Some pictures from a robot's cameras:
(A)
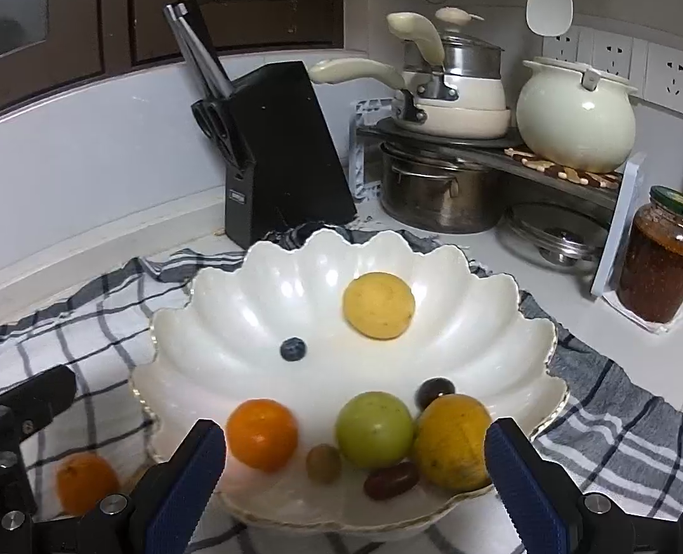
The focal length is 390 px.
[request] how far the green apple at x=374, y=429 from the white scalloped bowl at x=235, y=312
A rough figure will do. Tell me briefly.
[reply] That's roughly 17 cm.
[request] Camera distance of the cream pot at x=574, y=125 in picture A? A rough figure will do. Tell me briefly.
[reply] I'd say 36 cm.
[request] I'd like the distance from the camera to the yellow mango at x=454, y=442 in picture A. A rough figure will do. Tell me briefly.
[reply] I'd estimate 19 cm.
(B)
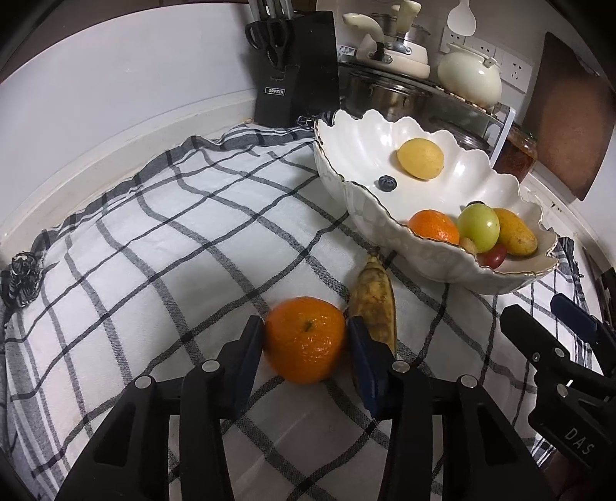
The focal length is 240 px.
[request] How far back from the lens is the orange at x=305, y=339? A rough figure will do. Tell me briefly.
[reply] The orange at x=305, y=339 sits about 11 cm away.
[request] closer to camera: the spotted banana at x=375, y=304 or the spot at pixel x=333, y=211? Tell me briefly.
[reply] The spotted banana at x=375, y=304, it seems.
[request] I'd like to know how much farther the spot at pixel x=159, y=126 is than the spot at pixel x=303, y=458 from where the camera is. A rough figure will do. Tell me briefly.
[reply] Approximately 17 cm.
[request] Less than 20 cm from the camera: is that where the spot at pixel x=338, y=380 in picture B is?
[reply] Yes
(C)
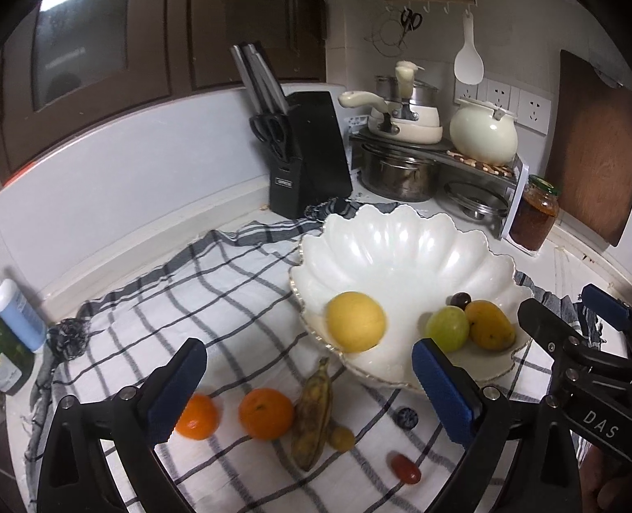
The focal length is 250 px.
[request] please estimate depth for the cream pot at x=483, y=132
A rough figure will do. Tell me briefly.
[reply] 37 cm.
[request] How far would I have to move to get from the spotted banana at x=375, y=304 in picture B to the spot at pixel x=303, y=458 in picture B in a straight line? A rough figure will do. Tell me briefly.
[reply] 10 cm or so.
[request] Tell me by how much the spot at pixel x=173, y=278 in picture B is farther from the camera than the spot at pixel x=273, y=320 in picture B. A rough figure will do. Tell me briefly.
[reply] About 5 cm further away.
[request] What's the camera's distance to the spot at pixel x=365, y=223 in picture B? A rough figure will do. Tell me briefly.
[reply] Roughly 15 cm.
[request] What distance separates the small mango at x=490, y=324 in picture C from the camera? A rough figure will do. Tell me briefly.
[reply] Estimated at 21 cm.
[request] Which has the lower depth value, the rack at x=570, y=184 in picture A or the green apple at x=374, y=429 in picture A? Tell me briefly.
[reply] The green apple, it seems.
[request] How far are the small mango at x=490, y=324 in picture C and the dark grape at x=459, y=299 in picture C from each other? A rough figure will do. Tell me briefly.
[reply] About 6 cm.
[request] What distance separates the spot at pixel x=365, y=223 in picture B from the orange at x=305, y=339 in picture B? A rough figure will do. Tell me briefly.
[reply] 9 cm or so.
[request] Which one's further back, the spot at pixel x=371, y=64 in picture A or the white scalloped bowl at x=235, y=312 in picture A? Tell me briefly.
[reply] That's the spot at pixel x=371, y=64 in picture A.
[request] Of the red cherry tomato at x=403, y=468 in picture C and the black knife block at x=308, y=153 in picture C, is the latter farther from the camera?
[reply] Yes
